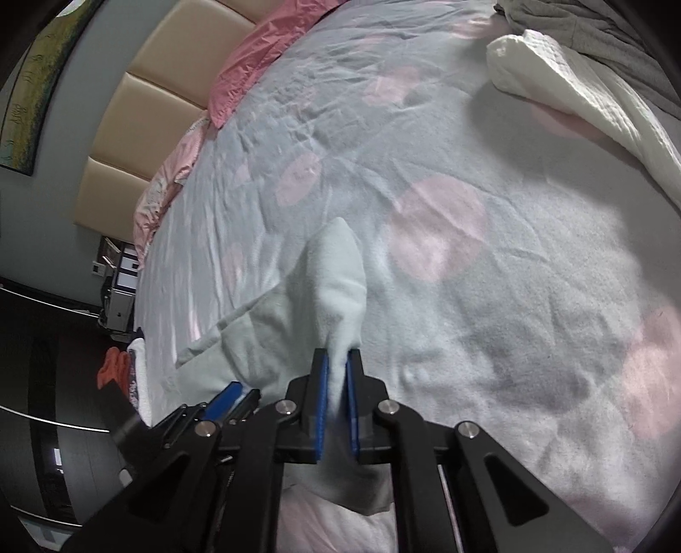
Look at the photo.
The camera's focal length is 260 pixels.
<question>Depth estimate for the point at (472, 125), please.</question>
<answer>14.6 cm.</answer>
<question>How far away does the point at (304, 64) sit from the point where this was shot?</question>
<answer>39.6 cm.</answer>
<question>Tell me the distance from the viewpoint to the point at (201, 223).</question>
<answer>48.4 cm.</answer>
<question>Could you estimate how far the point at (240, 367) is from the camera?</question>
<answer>25.3 cm.</answer>
